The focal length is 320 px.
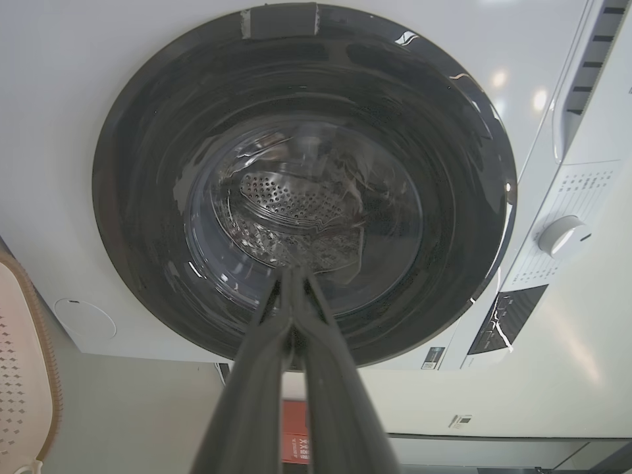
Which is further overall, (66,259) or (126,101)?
(66,259)

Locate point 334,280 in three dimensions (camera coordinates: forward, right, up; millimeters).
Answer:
(484, 26, -66)

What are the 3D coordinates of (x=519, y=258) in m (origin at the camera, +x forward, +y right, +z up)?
(0.435, 0.269, -0.028)

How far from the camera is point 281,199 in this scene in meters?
0.42

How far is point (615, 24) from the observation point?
0.27 meters

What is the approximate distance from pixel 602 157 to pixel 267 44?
0.37 meters

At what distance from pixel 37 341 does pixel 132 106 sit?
1.006ft

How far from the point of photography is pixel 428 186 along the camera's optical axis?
35.9cm

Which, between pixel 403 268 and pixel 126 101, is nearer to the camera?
pixel 126 101

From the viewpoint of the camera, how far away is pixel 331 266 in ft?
1.56

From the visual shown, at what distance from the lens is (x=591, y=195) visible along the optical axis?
0.38 meters

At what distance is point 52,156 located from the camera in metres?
0.34

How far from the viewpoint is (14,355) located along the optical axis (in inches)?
14.11

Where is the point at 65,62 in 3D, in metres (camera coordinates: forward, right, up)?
(0.287, -0.248, 0.174)

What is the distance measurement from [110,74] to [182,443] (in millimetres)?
1098

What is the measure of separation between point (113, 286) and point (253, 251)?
22.1 cm

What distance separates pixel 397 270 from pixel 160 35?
14.95 inches

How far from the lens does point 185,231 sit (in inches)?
15.63

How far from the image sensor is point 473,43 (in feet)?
0.93

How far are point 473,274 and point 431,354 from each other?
21.9 centimetres

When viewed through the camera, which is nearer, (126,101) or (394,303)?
(126,101)
